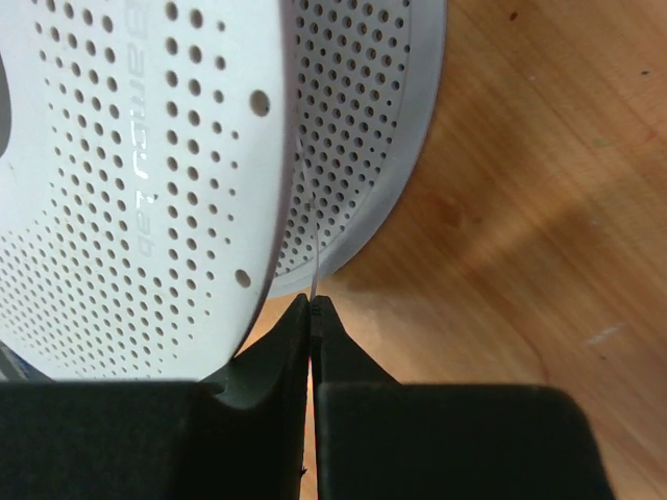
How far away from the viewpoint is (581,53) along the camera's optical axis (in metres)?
0.10

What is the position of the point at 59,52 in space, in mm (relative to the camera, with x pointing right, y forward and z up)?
(-47, 77, 34)

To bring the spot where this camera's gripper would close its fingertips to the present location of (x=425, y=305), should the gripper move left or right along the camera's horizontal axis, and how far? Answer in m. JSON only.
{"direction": "right", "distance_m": 0.035}

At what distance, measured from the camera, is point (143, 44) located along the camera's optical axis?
0.07 meters

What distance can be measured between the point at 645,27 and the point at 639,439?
10.5cm

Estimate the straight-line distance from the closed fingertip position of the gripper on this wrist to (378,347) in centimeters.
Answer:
2.9

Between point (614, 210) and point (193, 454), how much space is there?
10.6cm

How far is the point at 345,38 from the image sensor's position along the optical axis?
11.3 cm

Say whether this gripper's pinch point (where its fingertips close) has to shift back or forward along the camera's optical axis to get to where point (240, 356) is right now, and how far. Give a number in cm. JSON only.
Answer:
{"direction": "back", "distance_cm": 5.8}

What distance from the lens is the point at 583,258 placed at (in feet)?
0.37

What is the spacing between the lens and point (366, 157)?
0.12 metres

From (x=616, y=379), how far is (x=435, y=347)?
0.05 metres

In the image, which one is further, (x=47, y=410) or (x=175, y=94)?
(x=175, y=94)

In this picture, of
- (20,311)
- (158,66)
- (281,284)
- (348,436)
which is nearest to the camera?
(348,436)

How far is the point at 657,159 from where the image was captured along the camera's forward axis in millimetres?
95

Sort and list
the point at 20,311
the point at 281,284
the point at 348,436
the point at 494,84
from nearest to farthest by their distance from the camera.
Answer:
the point at 348,436, the point at 494,84, the point at 20,311, the point at 281,284

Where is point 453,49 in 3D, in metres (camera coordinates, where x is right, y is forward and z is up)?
(0.029, 0.107, 0.048)

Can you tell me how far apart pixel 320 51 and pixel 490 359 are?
0.336ft

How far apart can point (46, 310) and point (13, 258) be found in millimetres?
17

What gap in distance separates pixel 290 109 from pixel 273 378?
0.153ft

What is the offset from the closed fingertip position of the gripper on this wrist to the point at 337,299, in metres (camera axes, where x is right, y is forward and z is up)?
(0.008, 0.010, 0.001)

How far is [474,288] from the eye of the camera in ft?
0.43

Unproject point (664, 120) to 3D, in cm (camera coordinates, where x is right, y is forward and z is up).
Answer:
(6.9, 9.2, 2.7)

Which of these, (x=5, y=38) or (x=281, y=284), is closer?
(x=5, y=38)

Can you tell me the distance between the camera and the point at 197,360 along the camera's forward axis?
0.10 meters

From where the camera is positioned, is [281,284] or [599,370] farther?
[281,284]

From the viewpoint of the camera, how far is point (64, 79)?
7.9 centimetres
